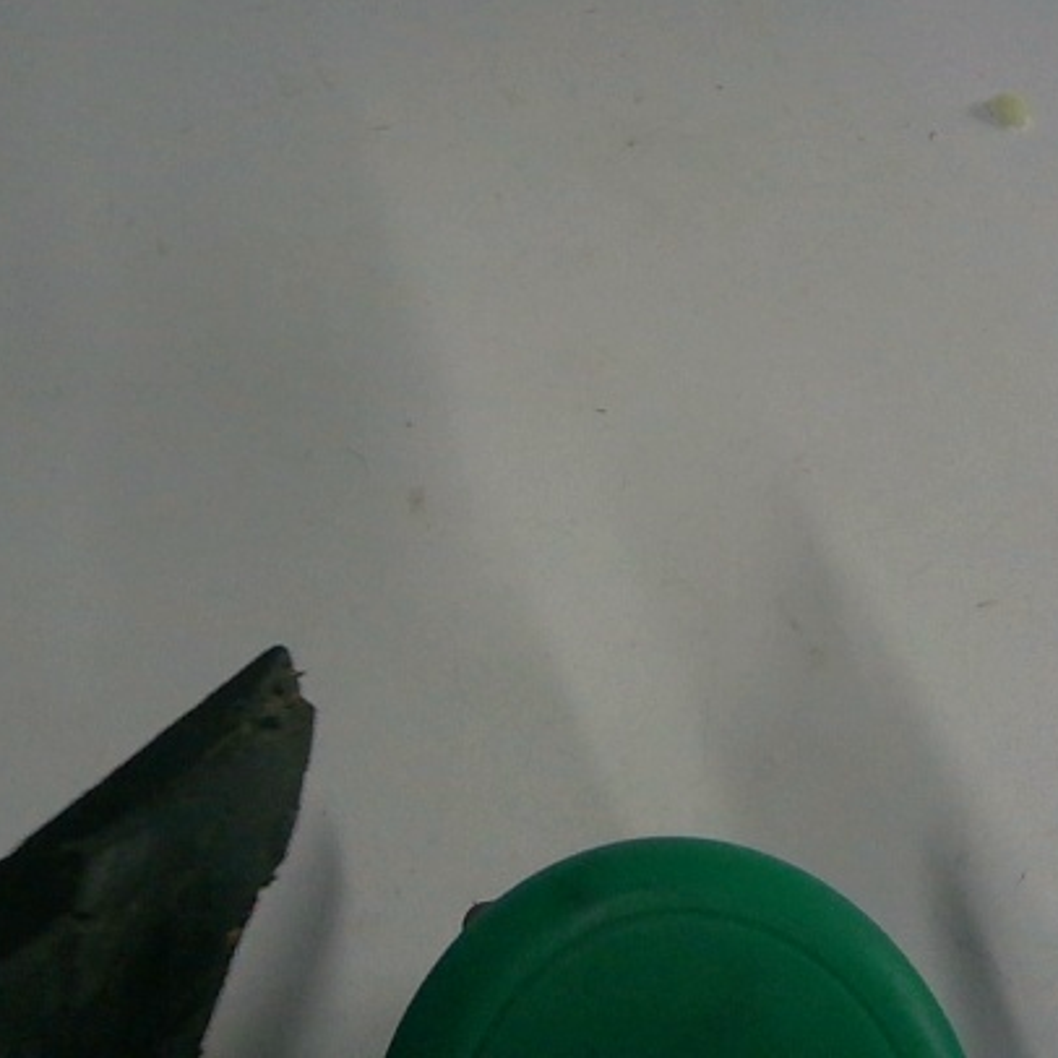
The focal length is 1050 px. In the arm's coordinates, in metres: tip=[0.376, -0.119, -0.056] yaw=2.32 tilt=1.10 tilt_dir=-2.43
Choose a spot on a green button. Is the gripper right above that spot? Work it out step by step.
Green button: at (673, 952)
Going straight down, the gripper lands at: (649, 806)
Offset right in the image ≈ -0.005 m (as if seen from straight overhead; perspective puts the point's pixel right of the landing spot)
Offset up in the image ≈ -0.026 m
Image right, in the arm's axes = (cos(yaw), sin(yaw)) = (cos(2.32), sin(2.32)) = (-0.681, 0.732)
Image up, in the arm's axes = (-sin(yaw), cos(yaw)) = (-0.732, -0.681)
Move = offset right · image right + offset up · image up = -0.005 · (-0.681, 0.732) + (-0.026) · (-0.732, -0.681) = (0.022, 0.014) m
Goal = tip + move = (0.376, -0.119) + (0.022, 0.014) = (0.398, -0.105) m
Length of the move = √(0.022² + 0.014²) = 0.026 m
Lined up (within 0.02 m)? 0.026 ≥ 0.02, so no
